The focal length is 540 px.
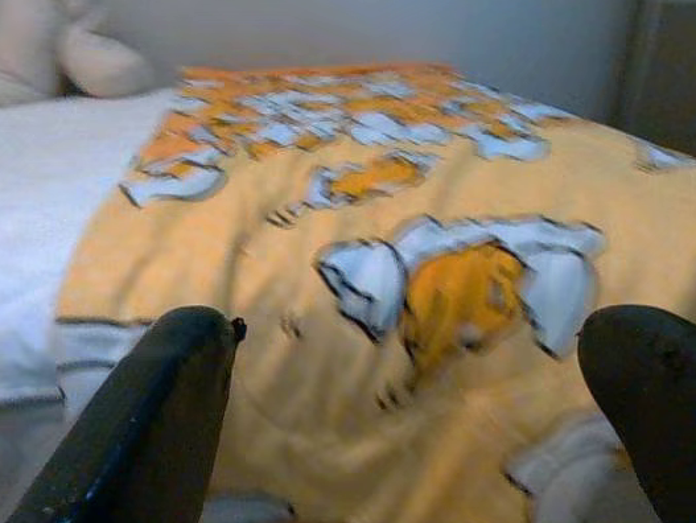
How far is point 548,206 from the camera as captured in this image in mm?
613

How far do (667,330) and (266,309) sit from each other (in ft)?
1.439

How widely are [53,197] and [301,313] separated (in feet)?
1.448

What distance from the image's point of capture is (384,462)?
1.733 ft

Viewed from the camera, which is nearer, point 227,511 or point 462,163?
point 227,511

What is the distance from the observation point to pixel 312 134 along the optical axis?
0.918 m

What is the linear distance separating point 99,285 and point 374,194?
312mm

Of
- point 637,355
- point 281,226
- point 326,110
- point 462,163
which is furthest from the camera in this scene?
point 326,110

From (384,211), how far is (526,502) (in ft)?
1.093

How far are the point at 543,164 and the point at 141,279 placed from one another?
1.724 feet

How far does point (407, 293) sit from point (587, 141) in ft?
1.538

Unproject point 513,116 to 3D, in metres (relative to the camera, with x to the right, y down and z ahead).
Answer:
(0.297, -0.260, 0.965)

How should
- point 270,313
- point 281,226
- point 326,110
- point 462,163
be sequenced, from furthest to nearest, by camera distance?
point 326,110, point 462,163, point 281,226, point 270,313

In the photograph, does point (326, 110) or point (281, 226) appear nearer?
point (281, 226)

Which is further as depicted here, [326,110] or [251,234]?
[326,110]

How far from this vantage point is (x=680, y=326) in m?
0.080

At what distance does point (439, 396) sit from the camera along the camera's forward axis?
0.511 m

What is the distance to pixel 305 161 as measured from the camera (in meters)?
0.765

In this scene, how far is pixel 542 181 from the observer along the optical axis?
66.8cm

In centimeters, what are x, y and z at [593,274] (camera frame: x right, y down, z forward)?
(25.5, 1.3, 54.7)

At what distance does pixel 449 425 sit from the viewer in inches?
20.19

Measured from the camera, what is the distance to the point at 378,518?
21.42 inches

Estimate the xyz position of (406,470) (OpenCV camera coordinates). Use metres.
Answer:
(0.058, 0.210, 0.530)
